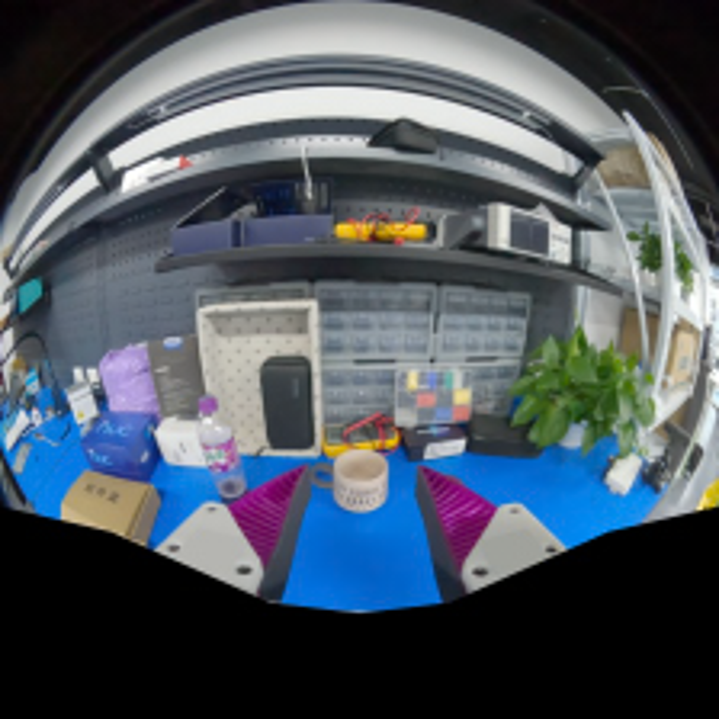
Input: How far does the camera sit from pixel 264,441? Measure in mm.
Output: That's 656 mm.
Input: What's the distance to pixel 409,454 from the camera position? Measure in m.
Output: I'd estimate 0.602 m.
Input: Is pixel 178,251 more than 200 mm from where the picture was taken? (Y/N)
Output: Y
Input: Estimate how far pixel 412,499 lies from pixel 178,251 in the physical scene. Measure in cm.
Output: Around 68.1 cm, point to point.
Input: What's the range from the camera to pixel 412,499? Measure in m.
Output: Around 0.491 m.
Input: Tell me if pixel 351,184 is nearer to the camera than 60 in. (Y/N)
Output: Y
